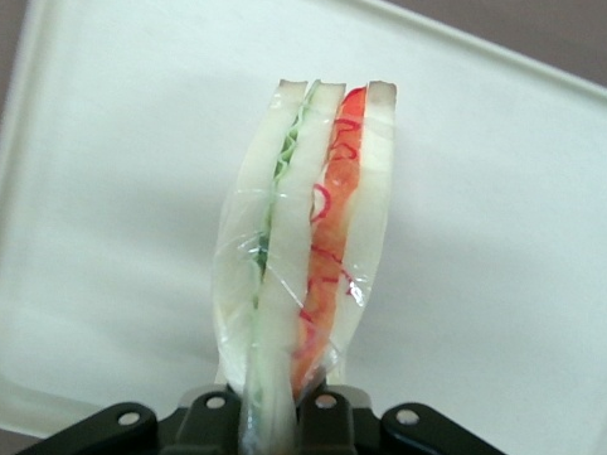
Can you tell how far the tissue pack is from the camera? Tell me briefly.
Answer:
I can't see the tissue pack here.
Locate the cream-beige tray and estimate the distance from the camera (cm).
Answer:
(106, 216), 25.1 cm
